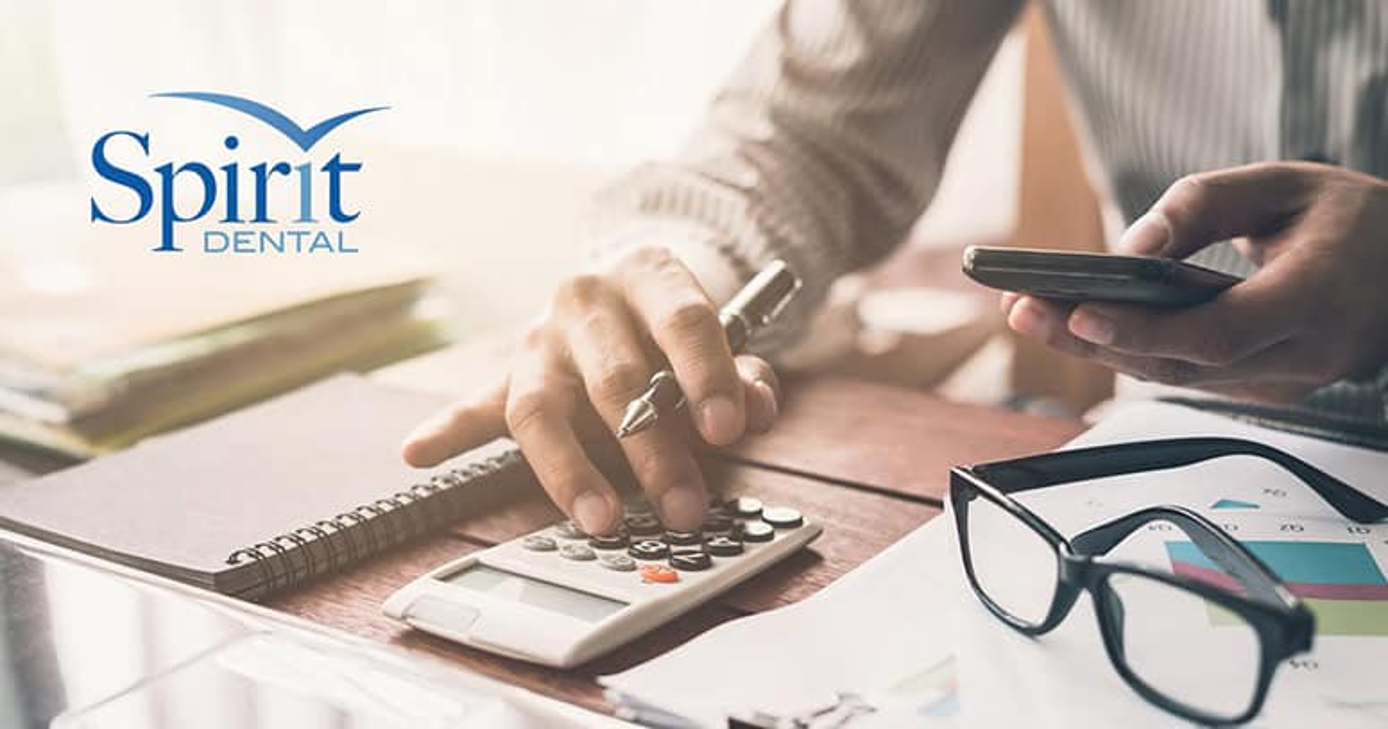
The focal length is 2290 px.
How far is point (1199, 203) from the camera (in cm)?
89.2
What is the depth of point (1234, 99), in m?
1.190
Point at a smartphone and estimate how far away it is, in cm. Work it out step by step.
Position in the image: (1093, 274)
Opposite edges: (964, 264), (1236, 282)
Apparent size = √((1236 - 964)² + (282 - 264)²) = 273 px
Real size ≈ 9.7 cm
Distance = focal length × real size / apparent size = 2290 × 9.7 / 273 = 81.4 cm
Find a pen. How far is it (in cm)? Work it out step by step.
Position in the image: (735, 332)
Opposite edges: (616, 436), (790, 271)
Apparent size = √((790 - 616)² + (436 - 271)²) = 240 px
Real size ≈ 9.6 cm
Distance = focal length × real size / apparent size = 2290 × 9.6 / 240 = 91.6 cm
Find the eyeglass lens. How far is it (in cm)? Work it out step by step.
Position in the image: (1012, 563)
Opposite edges: (975, 498), (1045, 618)
Apparent size = √((1045 - 975)² + (618 - 498)²) = 139 px
Real size ≈ 4.7 cm
Distance = focal length × real size / apparent size = 2290 × 4.7 / 139 = 77.4 cm
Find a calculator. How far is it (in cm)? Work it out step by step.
Position in the image: (595, 579)
Opposite edges: (391, 615), (817, 529)
Apparent size = √((817 - 391)² + (615 - 529)²) = 435 px
Real size ≈ 14.6 cm
Distance = focal length × real size / apparent size = 2290 × 14.6 / 435 = 76.9 cm
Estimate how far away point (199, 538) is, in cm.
81.9
